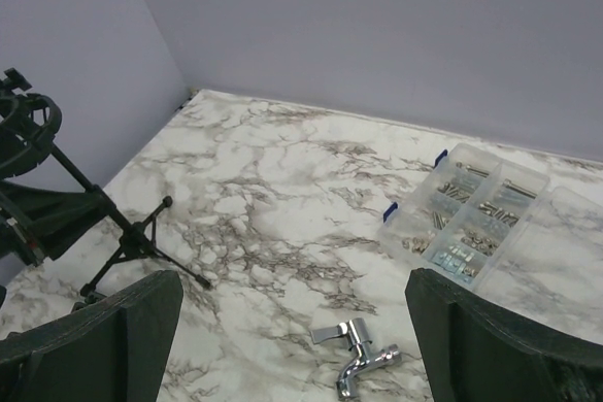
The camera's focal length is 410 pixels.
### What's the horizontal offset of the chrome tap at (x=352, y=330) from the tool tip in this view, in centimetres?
Best guess: 5.4 cm to the right.

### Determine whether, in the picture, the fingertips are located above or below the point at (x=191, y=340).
In the picture, the fingertips are above the point at (x=191, y=340).

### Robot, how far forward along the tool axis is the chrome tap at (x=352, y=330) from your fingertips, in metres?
Around 0.123 m forward.

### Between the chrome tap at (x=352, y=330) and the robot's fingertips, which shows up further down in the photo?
In the photo, the chrome tap at (x=352, y=330) appears further down.

